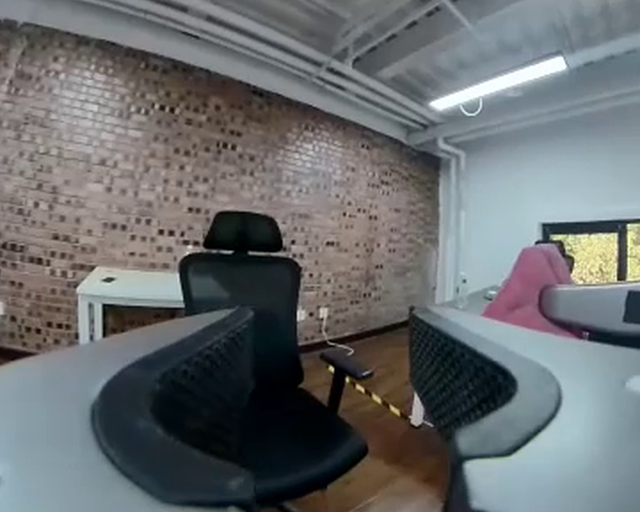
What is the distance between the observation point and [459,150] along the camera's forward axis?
284.1 cm

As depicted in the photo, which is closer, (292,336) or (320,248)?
(292,336)

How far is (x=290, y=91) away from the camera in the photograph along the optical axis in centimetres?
205.1

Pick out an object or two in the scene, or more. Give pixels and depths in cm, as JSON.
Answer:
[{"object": "chair", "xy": [274, 313], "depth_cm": 111.0}]

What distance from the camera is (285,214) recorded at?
2.221m

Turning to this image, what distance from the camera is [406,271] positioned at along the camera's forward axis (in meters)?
3.179

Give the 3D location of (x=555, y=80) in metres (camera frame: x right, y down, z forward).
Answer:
(2.329, -1.542, 1.682)

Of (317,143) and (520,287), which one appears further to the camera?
(317,143)

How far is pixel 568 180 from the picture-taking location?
220.9cm

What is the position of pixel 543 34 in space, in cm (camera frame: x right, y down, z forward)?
(192.0, -172.0, 131.1)

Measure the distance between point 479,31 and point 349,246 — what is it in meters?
2.150

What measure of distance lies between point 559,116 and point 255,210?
2.907 m

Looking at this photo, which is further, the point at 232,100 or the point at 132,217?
the point at 232,100

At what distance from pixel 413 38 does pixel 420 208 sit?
2.075m

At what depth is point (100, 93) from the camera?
128.8cm

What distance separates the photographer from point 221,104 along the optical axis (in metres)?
1.768

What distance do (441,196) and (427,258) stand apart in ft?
2.959

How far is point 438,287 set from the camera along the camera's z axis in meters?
3.555
